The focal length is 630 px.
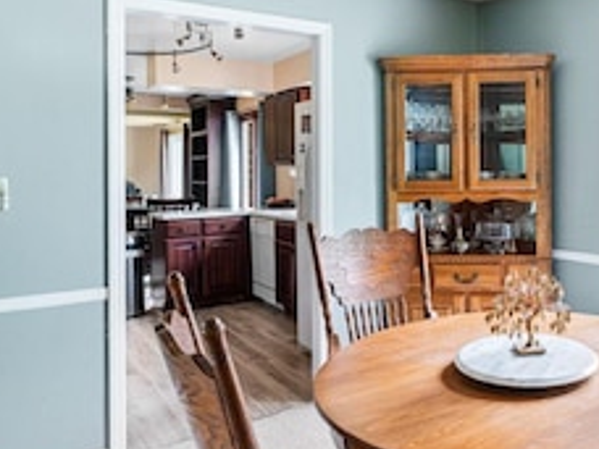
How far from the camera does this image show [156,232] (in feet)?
22.1

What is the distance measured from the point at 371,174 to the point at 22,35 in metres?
1.78

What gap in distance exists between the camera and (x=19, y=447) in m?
3.20

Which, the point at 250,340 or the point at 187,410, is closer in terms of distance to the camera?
the point at 187,410

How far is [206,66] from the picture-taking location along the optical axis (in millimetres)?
6787

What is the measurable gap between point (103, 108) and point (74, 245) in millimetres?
610

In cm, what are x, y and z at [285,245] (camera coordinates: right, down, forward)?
(-3, 16, 586)

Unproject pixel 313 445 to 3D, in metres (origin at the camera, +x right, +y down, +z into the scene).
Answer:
(0.13, 1.02, 3.21)

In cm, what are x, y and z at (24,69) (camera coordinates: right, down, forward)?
(-106, -67, 309)

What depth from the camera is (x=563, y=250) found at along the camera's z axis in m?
3.43

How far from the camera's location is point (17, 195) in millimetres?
3128

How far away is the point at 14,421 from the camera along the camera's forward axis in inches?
126

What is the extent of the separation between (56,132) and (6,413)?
1.16 meters

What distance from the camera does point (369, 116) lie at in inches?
149

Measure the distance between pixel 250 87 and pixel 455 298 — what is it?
412 centimetres

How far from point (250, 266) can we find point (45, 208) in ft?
12.2

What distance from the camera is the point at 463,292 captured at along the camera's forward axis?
346 centimetres

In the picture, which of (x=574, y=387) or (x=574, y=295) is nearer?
(x=574, y=387)

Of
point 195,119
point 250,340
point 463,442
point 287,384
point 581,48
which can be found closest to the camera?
point 463,442

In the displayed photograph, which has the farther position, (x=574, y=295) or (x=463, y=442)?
(x=574, y=295)

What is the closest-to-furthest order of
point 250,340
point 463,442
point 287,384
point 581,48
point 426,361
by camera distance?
point 463,442 < point 426,361 < point 581,48 < point 287,384 < point 250,340

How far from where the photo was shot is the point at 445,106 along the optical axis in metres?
3.60

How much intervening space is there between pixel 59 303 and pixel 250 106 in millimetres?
4800
